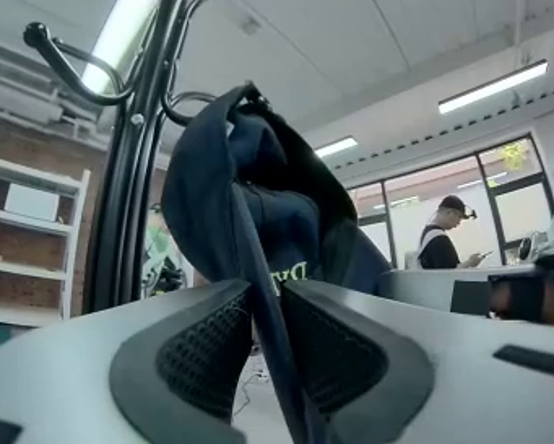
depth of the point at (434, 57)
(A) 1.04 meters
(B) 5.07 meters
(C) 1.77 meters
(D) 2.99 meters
C
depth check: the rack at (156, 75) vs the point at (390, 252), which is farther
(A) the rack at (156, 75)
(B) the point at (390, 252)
B
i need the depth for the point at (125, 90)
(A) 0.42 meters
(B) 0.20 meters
B
